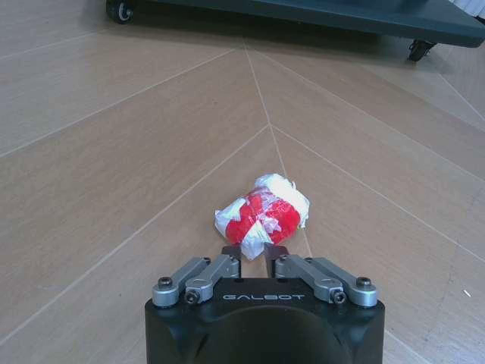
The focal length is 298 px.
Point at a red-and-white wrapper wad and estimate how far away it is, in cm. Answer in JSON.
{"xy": [263, 216], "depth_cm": 23.1}
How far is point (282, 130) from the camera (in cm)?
36.6
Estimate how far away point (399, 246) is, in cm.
28.9
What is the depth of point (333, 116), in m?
0.408
